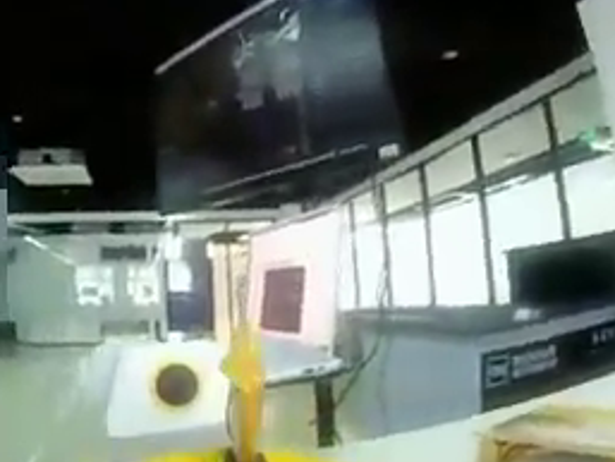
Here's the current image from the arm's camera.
[request] How far is the flat yellow tray at (582, 446) from me, looking through this camera, in m?
[reply] about 0.446 meters
[request] Tell me how far into the scene the spot at pixel (199, 187) sits, measured from the camera. Answer in m.
[reply] about 0.970 meters
[request] Q: distance between the flat yellow tray at (582, 446) and the spot at pixel (475, 369), in m?
[reply] about 1.864 meters
[request] So how far away from us is the spot at pixel (276, 49) in this picture, in m?
[reply] about 0.840 meters
